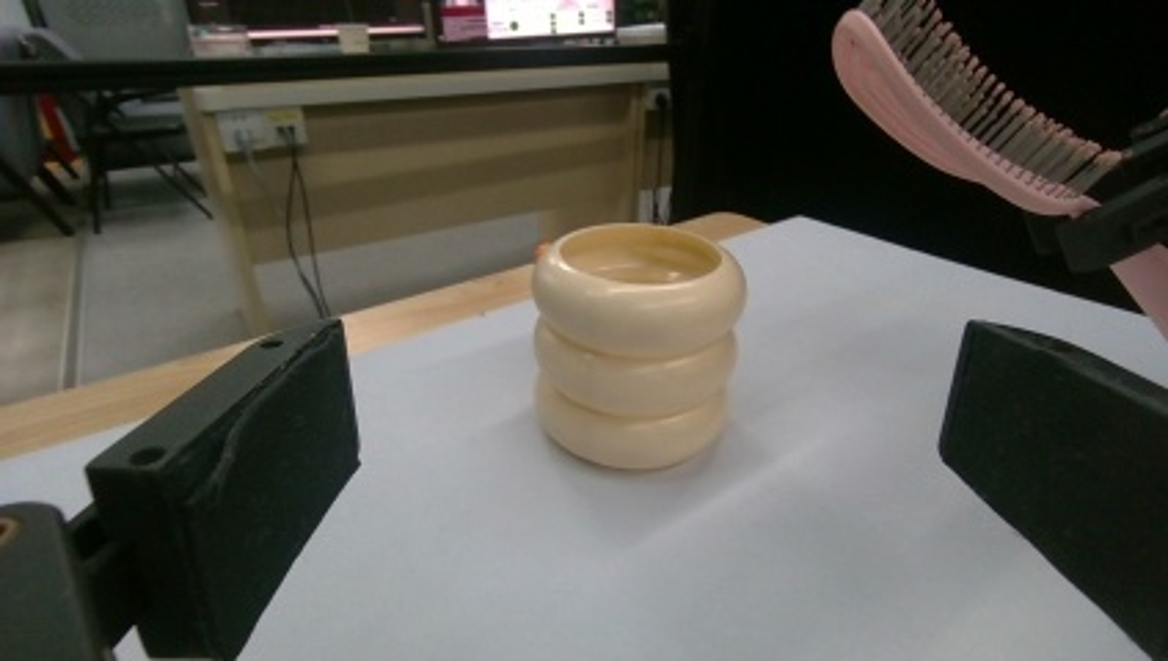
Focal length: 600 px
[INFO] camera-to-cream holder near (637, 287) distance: 26 cm.
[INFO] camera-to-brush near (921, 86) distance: 22 cm.
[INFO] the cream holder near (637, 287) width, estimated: 10 cm.
